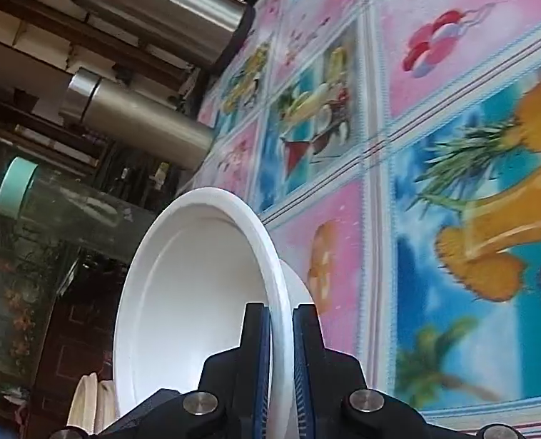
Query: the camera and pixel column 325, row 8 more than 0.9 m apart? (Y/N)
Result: N
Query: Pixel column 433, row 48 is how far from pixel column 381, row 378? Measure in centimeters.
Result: Around 16.8 cm.
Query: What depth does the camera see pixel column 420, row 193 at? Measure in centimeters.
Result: 19.0 cm from the camera.
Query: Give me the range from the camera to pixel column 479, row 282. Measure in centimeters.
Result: Roughly 14.6 cm from the viewpoint.
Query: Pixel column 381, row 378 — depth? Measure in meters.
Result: Maybe 0.169 m.
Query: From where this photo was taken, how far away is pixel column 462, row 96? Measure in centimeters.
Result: The camera is 18.4 cm from pixel column 462, row 96.
